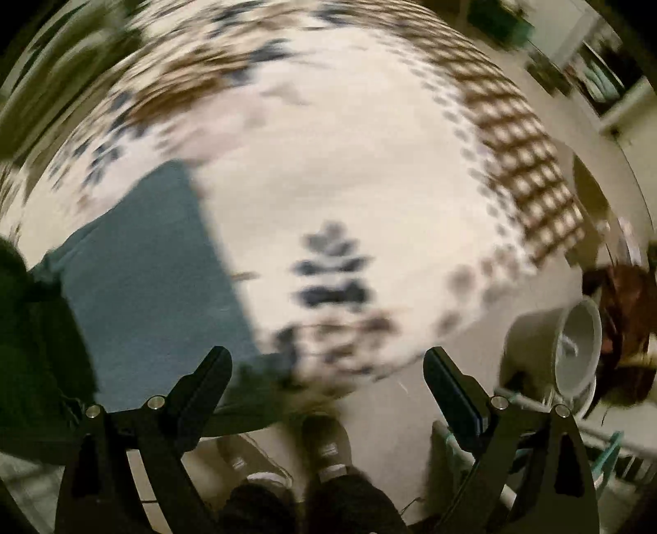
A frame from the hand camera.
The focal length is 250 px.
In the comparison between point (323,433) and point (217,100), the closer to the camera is point (217,100).
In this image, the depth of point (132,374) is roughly 15.8 centimeters.
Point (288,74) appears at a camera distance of 19.0 centimeters.
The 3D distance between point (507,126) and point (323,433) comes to 70.6 centimeters.
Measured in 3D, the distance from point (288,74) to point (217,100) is 7.4 centimeters.
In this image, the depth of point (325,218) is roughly 18.0 centimeters.
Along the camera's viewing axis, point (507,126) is 20.0 centimeters out.
